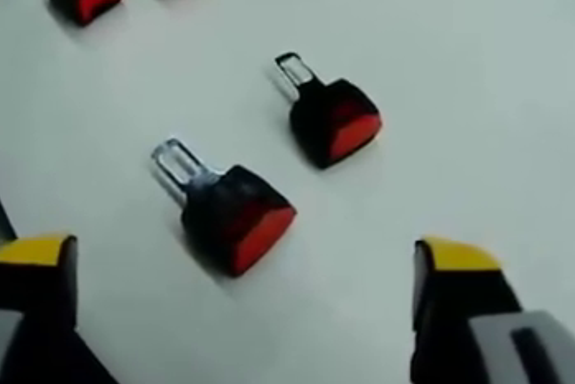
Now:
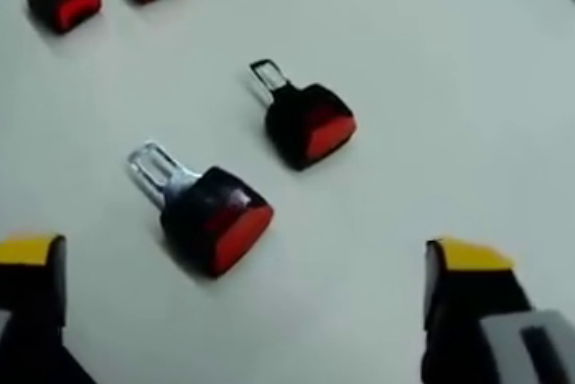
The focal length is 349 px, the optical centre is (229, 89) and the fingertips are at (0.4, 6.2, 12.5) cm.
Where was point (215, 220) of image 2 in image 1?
[236, 219]
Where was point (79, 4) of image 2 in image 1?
out of view
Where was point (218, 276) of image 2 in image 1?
[238, 275]
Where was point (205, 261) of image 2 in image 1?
[225, 260]
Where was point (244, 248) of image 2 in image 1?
[265, 247]
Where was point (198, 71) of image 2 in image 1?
[222, 64]
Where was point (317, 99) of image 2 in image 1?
[342, 95]
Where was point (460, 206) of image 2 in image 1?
[478, 208]
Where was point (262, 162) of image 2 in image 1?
[286, 159]
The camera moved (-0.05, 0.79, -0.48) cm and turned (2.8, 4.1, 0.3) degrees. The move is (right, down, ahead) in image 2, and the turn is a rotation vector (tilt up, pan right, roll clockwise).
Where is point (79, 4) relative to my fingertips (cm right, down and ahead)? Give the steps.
Match in image 1: out of view, so can't triangulate
Estimated depth ≈ 27.0 cm
Right of the camera ≈ -12.6 cm
Down from the camera ≈ -7.2 cm
From the fingertips = (right, down, depth) − fingertips = (-12.6, -7.2, 27.0) − (0.4, 6.2, 12.5) = (-13.0, -13.4, 14.5) cm
If I closed now, would that point be between the fingertips? no
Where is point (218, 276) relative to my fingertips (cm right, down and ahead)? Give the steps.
Match in image 1: (238, 275)
Lens distortion: large, but it mostly cancels out here
Corrected for the turn = (238, 275) rotated by (-2.8, -4.1, -0.3) degrees = (214, 298)
Disparity in y = 298 − 276 = 22 px
Pixels from centre = 298 − 89 = 209 px
Depth = (focal length × move down − pixels from centre × move ahead) ÷ disparity = (349 × 0.79 − 209 × (-0.48)) ÷ 22 = (275.71 − (-100.32)) ÷ 22 = 376.03 ÷ 22 = 17.1 cm
Right of the camera ≈ -0.6 cm
Down from the camera ≈ 10.2 cm
From the fingertips = (right, down, depth) − fingertips = (-0.6, 10.2, 17.1) − (0.4, 6.2, 12.5) = (-1.0, 4.0, 4.6) cm
If I closed now, would that point be between the fingertips? no
